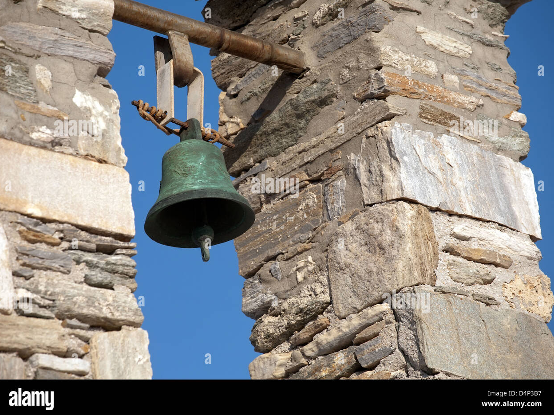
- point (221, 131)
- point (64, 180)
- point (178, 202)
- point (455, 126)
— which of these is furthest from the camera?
point (221, 131)

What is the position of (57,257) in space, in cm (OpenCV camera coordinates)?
(-67, 15, 261)

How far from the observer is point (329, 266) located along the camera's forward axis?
3.91m

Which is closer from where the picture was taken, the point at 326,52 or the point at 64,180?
the point at 64,180

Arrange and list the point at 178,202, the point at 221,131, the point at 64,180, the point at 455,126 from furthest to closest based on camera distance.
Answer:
1. the point at 221,131
2. the point at 455,126
3. the point at 178,202
4. the point at 64,180

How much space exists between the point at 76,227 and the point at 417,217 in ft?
5.19

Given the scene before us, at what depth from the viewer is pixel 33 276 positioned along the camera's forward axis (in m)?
2.53

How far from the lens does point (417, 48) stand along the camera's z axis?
4.19 metres

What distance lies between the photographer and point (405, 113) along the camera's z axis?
3.94m

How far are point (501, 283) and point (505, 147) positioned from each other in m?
0.76

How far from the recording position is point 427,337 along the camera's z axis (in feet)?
11.1

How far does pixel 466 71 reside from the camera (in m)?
4.30

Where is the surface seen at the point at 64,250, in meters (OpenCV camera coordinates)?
(-0.66, 0.13, 2.65)

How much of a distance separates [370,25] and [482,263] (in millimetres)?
1271

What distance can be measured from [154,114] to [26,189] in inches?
36.6

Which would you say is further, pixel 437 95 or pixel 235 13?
pixel 235 13

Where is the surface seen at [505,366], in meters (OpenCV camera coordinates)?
(0.94, 0.66, 3.53)

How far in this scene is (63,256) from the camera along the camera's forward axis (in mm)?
2626

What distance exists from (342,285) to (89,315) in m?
1.51

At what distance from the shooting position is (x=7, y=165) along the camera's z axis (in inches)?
103

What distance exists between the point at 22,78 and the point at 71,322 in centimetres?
86

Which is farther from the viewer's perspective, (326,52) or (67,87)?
(326,52)

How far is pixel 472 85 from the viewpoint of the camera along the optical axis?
4275 millimetres
